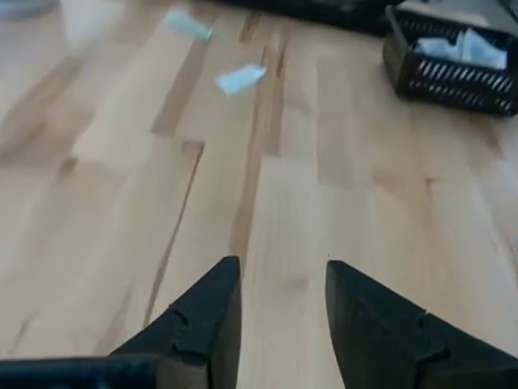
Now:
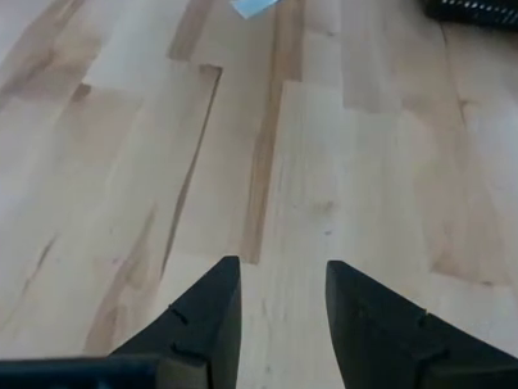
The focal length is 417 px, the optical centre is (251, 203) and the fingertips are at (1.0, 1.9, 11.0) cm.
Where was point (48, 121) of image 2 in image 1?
[34, 194]
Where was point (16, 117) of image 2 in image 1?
[3, 189]
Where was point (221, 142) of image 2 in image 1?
[200, 218]
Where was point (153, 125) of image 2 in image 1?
[136, 199]
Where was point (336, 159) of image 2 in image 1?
[310, 236]
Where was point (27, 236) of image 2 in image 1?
[7, 311]
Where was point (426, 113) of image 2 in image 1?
[395, 189]
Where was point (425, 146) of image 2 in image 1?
[394, 222]
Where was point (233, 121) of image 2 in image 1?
[212, 196]
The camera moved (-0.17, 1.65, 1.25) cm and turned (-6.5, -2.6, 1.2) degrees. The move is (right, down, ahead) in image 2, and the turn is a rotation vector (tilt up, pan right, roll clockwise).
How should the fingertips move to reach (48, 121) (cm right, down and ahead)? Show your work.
In image 1: (34, 194)
Lens distortion: small
With the camera's turn undone = (34, 194) rotated by (6.5, 2.6, -1.2) degrees = (55, 151)
Parallax in y = 151 − 121 = 30 px
Pixels from centre = 151 − 203 = -52 px
Depth = (focal length × move down − pixels from centre × move ahead) ÷ parallax = (417 × 1.65 − (-52) × 1.25) ÷ 30 = (688.05 − (-65)) ÷ 30 = 753.05 ÷ 30 = 25.1 cm
Right of the camera = (x − centre x) × depth ÷ focal length = (48 − 251) × 25.1 ÷ 417 = -12.2 cm
Down from the camera = (y − centre y) × depth ÷ focal length = (121 − 203) × 25.1 ÷ 417 = -4.9 cm
From the fingertips = (right, down, depth) − fingertips = (-12.2, -4.9, 25.1) − (1.0, 1.9, 11.0) = (-13.2, -6.8, 14.1) cm
Would closing now pinch that exact spot? no
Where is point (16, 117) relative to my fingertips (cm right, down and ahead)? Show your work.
In image 1: (3, 189)
Lens distortion: small
With the camera's turn undone = (3, 189) rotated by (6.5, 2.6, -1.2) degrees = (25, 147)
Parallax in y = 147 − 117 = 30 px
Pixels from centre = 147 − 203 = -56 px
Depth = (focal length × move down − pixels from centre × move ahead) ÷ parallax = (417 × 1.65 − (-56) × 1.25) ÷ 30 = (688.05 − (-70)) ÷ 30 = 758.05 ÷ 30 = 25.3 cm
Right of the camera ≈ -14.4 cm
Down from the camera ≈ -5.3 cm
From the fingertips = (right, down, depth) − fingertips = (-14.4, -5.3, 25.3) − (1.0, 1.9, 11.0) = (-15.4, -7.2, 14.3) cm
Would closing now pinch that exact spot? no
